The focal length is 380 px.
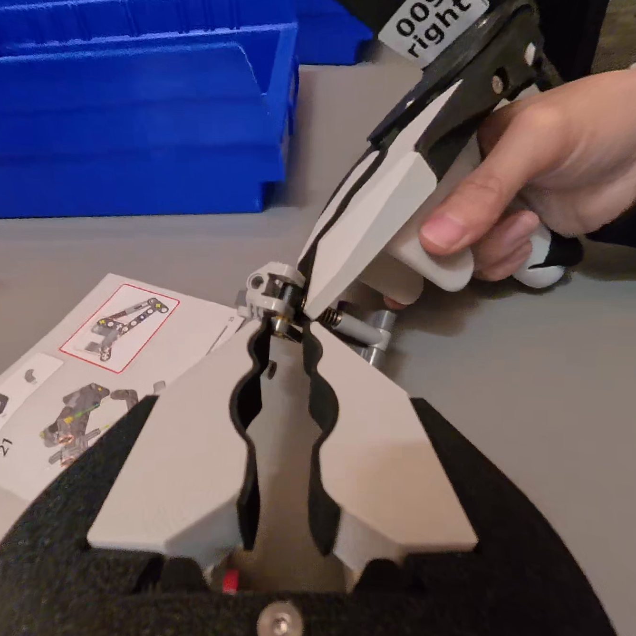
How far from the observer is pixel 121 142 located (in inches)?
9.44

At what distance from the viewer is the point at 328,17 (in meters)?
0.481

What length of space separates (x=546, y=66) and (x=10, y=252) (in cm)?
33.4

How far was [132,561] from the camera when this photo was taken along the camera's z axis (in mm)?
54

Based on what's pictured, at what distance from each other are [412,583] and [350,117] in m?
0.383

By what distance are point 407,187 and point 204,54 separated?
13.6cm

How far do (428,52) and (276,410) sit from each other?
19.5 cm

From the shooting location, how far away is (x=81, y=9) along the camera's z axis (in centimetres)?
35.6

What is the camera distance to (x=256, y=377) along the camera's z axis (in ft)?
0.335

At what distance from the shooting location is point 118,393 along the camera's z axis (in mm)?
185

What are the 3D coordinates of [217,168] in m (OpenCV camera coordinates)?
(-0.067, -0.093, 0.255)

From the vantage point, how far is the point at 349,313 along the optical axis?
0.154 metres

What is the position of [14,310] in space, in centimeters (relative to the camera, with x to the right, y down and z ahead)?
(-19.3, -0.3, 22.7)

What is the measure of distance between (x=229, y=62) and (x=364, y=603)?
9.17 inches

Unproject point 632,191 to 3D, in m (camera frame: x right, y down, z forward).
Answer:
(0.136, -0.052, 0.191)

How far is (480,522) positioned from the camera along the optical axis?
0.066 meters

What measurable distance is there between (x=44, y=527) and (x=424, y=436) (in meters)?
0.076

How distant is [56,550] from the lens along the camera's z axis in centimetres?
5.4
